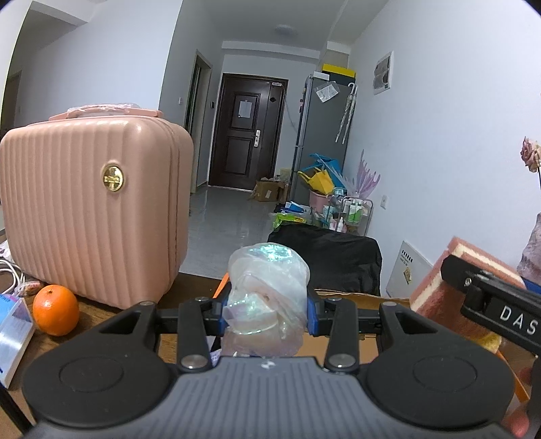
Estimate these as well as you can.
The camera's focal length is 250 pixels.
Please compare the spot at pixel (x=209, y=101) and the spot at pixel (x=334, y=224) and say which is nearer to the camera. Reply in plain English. Between the spot at pixel (x=209, y=101) and the spot at pixel (x=334, y=224), the one more in the foreground is the spot at pixel (x=334, y=224).
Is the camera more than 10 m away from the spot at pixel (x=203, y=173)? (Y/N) N
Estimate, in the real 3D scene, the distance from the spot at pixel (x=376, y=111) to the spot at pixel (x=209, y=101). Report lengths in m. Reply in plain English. The spot at pixel (x=376, y=111) and the spot at pixel (x=209, y=101) sit about 2.96 m from each other.
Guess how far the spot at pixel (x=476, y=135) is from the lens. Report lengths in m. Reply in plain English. The spot at pixel (x=476, y=135) lies at roughly 0.73 m from the camera.
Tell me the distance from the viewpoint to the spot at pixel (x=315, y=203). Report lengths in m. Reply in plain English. In this image, the depth of the spot at pixel (x=315, y=203) is roughly 2.56 m.
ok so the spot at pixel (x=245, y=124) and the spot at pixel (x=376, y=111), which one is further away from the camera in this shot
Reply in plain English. Out of the spot at pixel (x=245, y=124) and the spot at pixel (x=376, y=111), the one further from the camera is the spot at pixel (x=245, y=124).
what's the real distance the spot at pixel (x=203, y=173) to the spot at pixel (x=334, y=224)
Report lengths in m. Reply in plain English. The segment joining the spot at pixel (x=203, y=173) and the spot at pixel (x=334, y=224) has a length of 3.03 m.
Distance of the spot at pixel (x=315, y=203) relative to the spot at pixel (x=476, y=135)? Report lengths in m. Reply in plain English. The distance from the spot at pixel (x=476, y=135) to the spot at pixel (x=315, y=203) is 1.88 m.
